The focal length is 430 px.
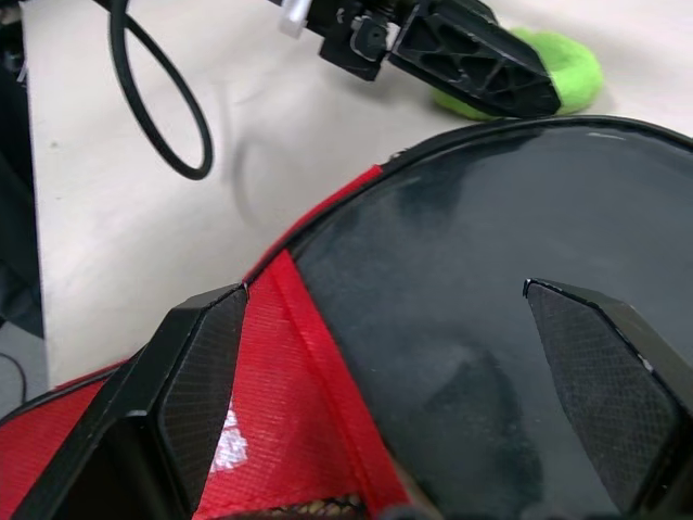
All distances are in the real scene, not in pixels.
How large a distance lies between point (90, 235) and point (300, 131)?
11.9cm

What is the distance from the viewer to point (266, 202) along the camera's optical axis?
20.2cm

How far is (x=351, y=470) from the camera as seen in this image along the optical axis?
0.385 ft

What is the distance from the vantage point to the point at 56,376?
0.17m

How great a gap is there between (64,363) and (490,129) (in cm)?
19.6

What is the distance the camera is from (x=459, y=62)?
0.17 meters

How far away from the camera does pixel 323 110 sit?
233 millimetres

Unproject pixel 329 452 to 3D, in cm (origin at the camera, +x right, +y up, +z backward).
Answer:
(-0.5, -5.5, -12.0)

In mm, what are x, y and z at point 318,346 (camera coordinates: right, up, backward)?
(-9, -28, -137)

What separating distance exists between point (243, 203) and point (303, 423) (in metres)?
0.12

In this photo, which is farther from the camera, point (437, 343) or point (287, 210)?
point (287, 210)

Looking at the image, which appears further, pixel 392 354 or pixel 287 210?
pixel 287 210

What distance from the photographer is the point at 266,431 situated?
12.4cm

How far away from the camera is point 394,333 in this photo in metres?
0.14

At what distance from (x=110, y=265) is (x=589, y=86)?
0.24m

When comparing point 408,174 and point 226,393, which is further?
point 408,174

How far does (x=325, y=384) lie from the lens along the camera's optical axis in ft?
0.43

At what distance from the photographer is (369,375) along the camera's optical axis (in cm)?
13.7

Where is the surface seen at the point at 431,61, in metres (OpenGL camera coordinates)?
(0.035, 0.082, -0.175)

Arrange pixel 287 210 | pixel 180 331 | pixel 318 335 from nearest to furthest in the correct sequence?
pixel 180 331 < pixel 318 335 < pixel 287 210

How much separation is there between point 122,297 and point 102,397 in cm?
13.8

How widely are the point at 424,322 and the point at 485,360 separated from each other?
0.02 metres

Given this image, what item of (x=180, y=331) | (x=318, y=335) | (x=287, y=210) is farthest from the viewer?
(x=287, y=210)
